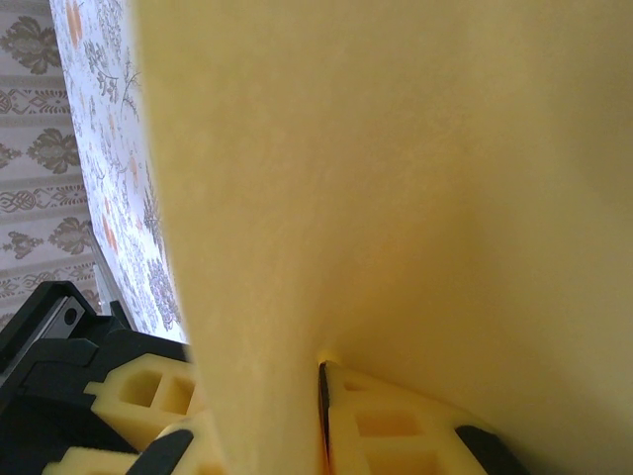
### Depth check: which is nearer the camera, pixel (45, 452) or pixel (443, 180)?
pixel (443, 180)

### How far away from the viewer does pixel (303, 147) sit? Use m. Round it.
0.06m

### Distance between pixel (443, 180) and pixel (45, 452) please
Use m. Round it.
0.12m

